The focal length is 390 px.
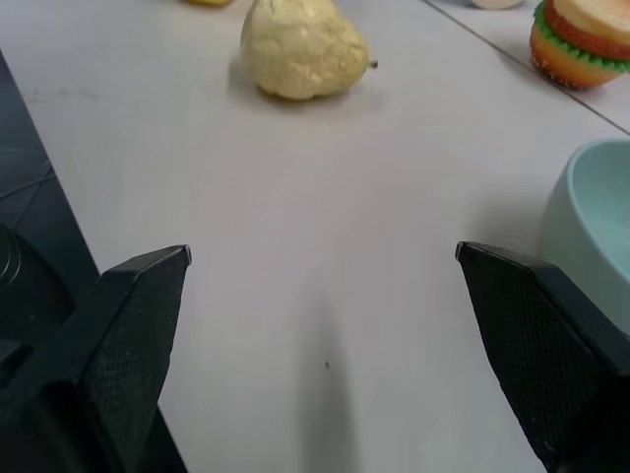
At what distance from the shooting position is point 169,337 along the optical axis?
85 millimetres

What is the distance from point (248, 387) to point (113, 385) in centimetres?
10.1

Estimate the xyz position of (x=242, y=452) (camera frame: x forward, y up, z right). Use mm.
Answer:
(139, -78, -24)

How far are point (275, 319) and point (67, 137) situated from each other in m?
0.170

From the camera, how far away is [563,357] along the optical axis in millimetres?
64

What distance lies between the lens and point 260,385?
15.5cm

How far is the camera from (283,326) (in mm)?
172

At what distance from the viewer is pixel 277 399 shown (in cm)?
15.3

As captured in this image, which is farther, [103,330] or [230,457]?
[230,457]

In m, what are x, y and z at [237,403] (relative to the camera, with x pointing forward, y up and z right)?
(0.150, -0.065, -0.028)

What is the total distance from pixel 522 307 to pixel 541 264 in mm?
10

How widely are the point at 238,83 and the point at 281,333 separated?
19.1 centimetres

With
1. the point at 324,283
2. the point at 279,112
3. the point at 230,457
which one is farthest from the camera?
the point at 279,112

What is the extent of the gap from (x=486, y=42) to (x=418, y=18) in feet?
0.230

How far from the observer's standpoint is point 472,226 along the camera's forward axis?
0.217 m

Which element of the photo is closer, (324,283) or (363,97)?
(324,283)

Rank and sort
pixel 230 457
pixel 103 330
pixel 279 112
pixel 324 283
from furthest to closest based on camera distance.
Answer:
1. pixel 279 112
2. pixel 324 283
3. pixel 230 457
4. pixel 103 330

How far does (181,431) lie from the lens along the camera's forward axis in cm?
14.1

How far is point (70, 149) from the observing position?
0.733 ft

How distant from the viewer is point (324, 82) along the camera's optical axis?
254 millimetres

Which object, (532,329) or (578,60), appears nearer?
(532,329)

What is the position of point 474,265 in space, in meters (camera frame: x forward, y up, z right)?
(0.096, -0.007, 0.041)

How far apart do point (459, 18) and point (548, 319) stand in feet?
1.345
